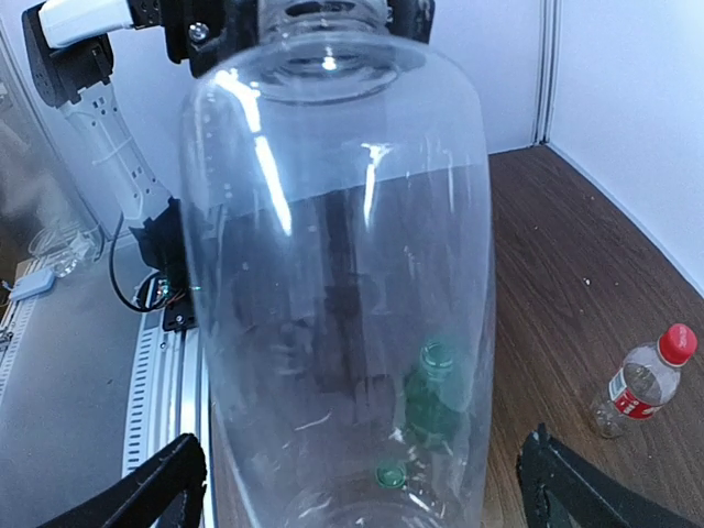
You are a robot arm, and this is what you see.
* **how much farther point <147, 234> is than point <618, 381>:** 7 inches.
* **how much farther point <97, 339> is than point <63, 448>:** 5 inches.
* **how much farther point <219, 464> is than point <504, 493>:** 2 inches.
* **point <186, 414> distance from lens:** 16 inches.
* **point-to-point distance point <147, 234>–point <219, 464>:** 12 inches.
